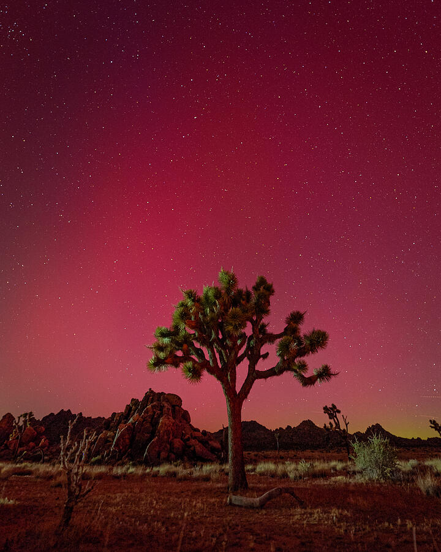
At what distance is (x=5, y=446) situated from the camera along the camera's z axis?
38.5m

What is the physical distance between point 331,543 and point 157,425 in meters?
24.9

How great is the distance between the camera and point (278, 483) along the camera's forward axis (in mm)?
13180

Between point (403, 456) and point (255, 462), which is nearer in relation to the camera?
point (255, 462)

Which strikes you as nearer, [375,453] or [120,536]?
[120,536]

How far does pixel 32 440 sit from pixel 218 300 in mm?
42061

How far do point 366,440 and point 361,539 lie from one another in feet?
197

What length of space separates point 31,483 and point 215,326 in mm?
8978

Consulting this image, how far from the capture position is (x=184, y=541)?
206 inches

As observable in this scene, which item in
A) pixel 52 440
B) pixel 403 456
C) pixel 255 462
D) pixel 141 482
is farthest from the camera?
pixel 52 440

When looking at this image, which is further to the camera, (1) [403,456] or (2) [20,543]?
(1) [403,456]

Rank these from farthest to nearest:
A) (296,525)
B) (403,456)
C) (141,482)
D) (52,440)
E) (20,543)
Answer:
(52,440), (403,456), (141,482), (296,525), (20,543)

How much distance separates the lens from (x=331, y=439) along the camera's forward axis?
52.0 metres

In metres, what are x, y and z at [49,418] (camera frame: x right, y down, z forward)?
(-35.80, 29.78, 69.69)

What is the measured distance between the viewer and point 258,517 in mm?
6930

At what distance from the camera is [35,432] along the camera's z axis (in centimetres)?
4250

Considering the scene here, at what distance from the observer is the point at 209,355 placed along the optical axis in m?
12.2

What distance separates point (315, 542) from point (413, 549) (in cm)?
138

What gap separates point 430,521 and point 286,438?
200 ft

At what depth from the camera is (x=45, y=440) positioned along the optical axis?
42.2 metres

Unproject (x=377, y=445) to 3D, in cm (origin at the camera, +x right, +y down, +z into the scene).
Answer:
(618, 666, 1311)

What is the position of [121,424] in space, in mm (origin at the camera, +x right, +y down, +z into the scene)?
(-8479, 12731, 28562)

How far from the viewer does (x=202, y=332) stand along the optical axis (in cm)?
1280
